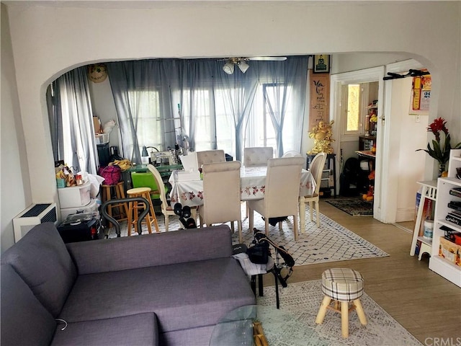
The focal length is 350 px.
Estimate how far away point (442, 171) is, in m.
3.434
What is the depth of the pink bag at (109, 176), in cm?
500.8
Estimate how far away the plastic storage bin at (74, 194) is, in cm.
328.3
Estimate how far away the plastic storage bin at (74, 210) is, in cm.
330.1
